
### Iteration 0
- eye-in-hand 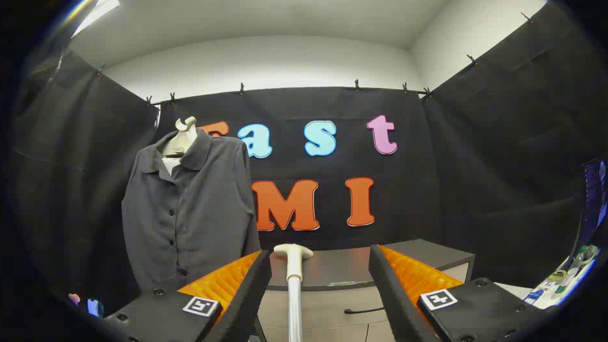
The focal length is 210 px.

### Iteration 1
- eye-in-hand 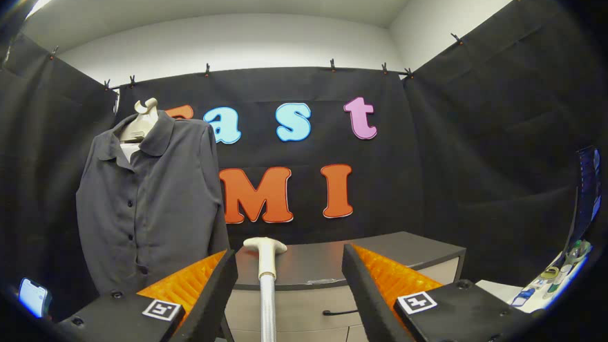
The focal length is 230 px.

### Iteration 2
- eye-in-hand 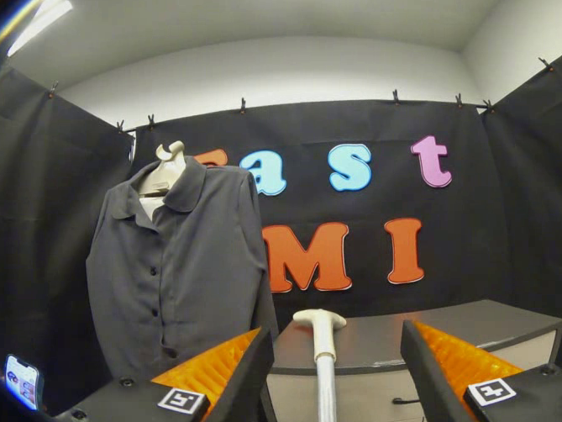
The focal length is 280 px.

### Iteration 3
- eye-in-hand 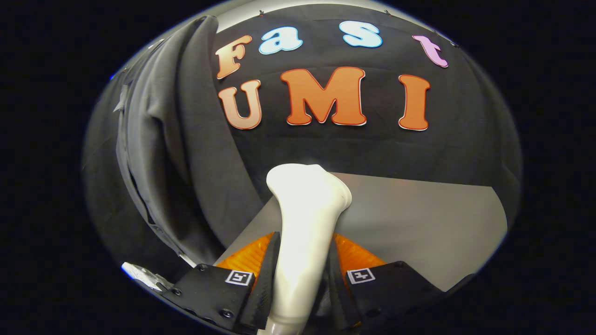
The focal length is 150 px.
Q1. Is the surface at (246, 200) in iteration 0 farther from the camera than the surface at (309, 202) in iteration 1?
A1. no

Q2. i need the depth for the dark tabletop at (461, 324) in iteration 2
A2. about 46 cm

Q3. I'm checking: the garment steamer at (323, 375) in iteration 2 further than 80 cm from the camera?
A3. no

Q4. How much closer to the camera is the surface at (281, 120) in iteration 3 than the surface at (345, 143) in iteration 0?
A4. 56 cm

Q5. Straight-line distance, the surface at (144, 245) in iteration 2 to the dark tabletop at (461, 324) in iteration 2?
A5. about 74 cm

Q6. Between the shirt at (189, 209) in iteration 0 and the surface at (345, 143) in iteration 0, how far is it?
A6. about 106 cm

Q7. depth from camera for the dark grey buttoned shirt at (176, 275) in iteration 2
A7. about 54 cm

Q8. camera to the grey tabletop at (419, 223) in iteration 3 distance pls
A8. about 17 cm

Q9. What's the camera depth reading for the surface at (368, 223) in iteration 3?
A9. about 20 cm

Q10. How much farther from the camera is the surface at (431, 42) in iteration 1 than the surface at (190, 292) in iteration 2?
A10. 119 cm

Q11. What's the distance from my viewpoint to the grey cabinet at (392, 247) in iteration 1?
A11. about 59 cm

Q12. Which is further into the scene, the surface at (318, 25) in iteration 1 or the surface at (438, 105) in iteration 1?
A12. the surface at (318, 25) in iteration 1

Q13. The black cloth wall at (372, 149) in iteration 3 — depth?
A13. about 75 cm

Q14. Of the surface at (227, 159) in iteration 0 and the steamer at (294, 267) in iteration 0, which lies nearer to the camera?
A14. the steamer at (294, 267) in iteration 0

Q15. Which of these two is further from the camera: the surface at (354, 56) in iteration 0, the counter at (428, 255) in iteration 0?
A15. the surface at (354, 56) in iteration 0

